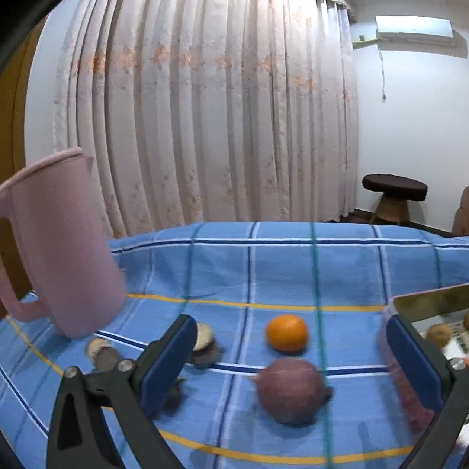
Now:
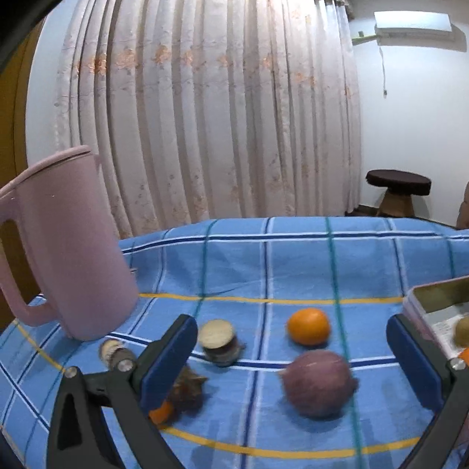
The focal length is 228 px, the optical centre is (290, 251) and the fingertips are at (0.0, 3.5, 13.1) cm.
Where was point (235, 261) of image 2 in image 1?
[219, 265]
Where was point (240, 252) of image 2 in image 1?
[224, 256]
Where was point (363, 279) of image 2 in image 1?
[347, 287]
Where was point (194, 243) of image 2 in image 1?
[180, 246]
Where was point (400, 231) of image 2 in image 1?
[386, 238]
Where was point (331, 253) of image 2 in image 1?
[314, 260]
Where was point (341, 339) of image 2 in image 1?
[320, 346]
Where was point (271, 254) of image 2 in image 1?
[255, 259]
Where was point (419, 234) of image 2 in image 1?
[405, 241]
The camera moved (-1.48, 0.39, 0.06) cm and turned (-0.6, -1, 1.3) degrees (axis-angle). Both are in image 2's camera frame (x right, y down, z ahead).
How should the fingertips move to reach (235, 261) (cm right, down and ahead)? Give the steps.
In image 1: (219, 265)
Lens distortion: too large to triangulate
Depth ≈ 26.7 cm
Right of the camera ≈ -6.7 cm
Down from the camera ≈ 1.2 cm
Offset = (right, down, depth) − fingertips = (-6.7, 1.2, 26.7) − (0.0, 3.5, 13.1) = (-6.7, -2.3, 13.6) cm
Between the fingers? no
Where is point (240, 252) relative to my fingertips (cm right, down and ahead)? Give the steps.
In image 1: (224, 256)
Lens distortion: small
Corrected for the turn = (224, 256) rotated by (0.6, 1, -1.3) degrees = (228, 255)
Shift in x = 228 − 240 = -12 px
Pixels from centre = 228 − 290 = -62 px
Depth = (focal length × move right − pixels from centre × move ahead) / shift = (228 × (-1.48) − (-62) × 0.06) / (-12) = (-337.44 − (-3.72)) / (-12) = -333.72 / (-12) = 27.8 cm
Right of the camera ≈ -6.3 cm
Down from the camera ≈ 0.1 cm
Offset = (right, down, depth) − fingertips = (-6.3, 0.1, 27.8) − (0.0, 3.5, 13.1) = (-6.3, -3.4, 14.7) cm
Between the fingers? no
